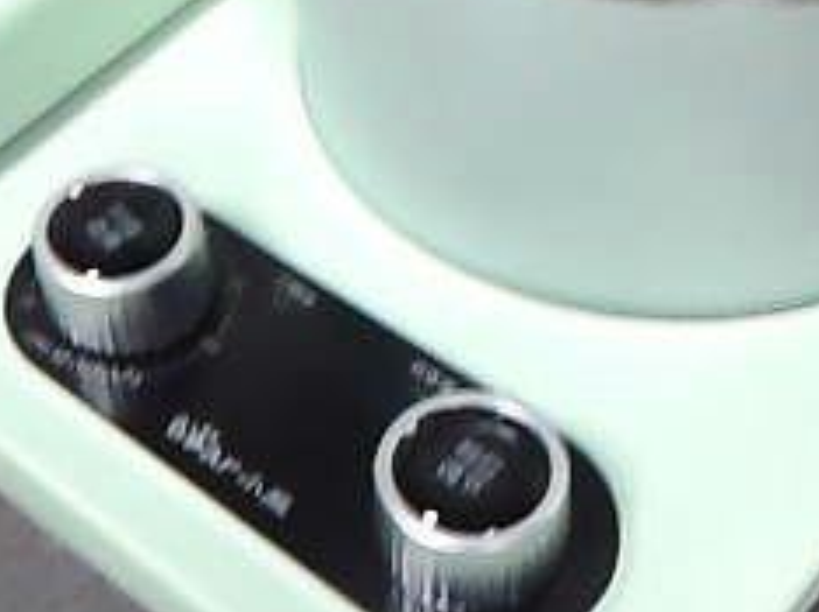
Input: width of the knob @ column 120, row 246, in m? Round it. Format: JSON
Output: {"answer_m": 0.03}
